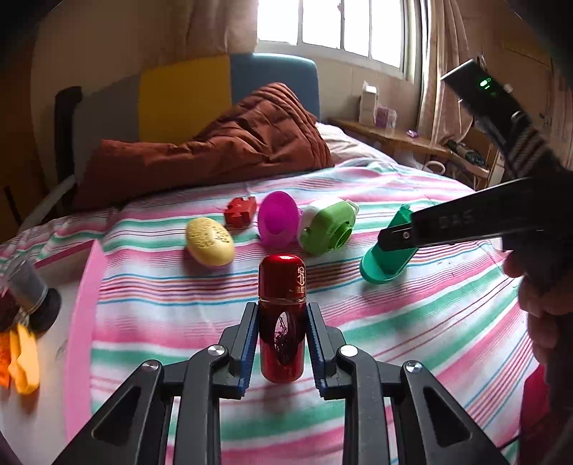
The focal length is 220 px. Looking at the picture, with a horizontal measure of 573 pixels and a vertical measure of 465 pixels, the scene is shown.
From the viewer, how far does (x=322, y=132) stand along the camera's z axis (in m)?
0.543

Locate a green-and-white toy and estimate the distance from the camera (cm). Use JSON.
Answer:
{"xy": [326, 226], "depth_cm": 18.4}

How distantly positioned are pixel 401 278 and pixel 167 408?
0.682 feet

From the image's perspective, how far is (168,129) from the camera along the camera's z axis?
656 millimetres

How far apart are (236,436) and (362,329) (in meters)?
0.114

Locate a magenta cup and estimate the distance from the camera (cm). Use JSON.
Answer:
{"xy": [277, 223], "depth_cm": 21.4}

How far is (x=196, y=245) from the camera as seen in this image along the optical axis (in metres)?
0.182

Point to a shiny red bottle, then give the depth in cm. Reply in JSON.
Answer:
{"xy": [282, 275], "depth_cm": 10.4}

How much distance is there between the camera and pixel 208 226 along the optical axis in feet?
0.656

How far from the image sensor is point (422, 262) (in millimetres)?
209

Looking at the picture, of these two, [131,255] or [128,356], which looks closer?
[128,356]

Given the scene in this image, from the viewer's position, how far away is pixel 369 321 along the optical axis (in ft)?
0.505

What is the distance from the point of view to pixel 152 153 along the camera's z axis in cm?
26.1

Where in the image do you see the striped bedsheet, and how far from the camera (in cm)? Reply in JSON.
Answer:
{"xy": [412, 321], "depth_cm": 15.2}

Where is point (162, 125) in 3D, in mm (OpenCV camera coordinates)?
(-446, -463, 640)

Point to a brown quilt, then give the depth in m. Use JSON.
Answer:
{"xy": [214, 150], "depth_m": 0.297}

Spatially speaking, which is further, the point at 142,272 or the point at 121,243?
the point at 121,243

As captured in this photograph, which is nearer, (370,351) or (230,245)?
(370,351)

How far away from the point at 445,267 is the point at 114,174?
0.459 metres

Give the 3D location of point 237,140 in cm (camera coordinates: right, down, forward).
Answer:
(-7.3, -17.8, 32.1)

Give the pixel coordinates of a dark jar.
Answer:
[33,297]

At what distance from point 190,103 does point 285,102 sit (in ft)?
1.486

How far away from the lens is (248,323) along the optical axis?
0.095m
